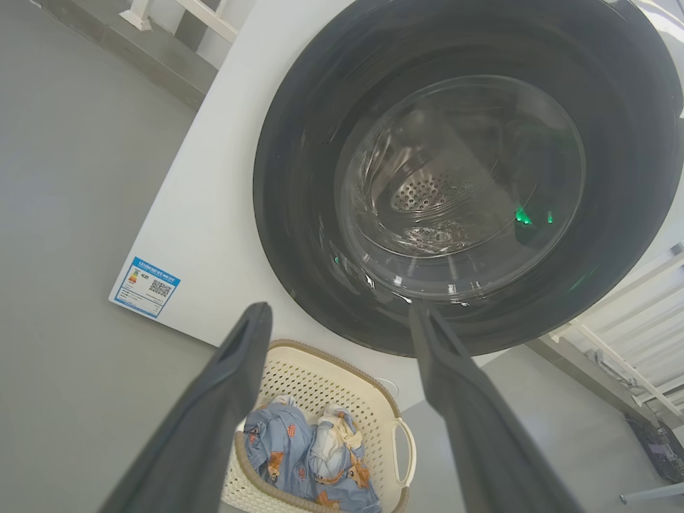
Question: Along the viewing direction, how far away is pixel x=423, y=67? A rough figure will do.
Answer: 327 millimeters.

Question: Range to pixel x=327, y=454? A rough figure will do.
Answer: 539 millimeters.

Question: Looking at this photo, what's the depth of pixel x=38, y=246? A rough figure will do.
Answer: 543 millimeters.

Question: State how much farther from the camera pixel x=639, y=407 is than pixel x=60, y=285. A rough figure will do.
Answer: 1291 millimeters.

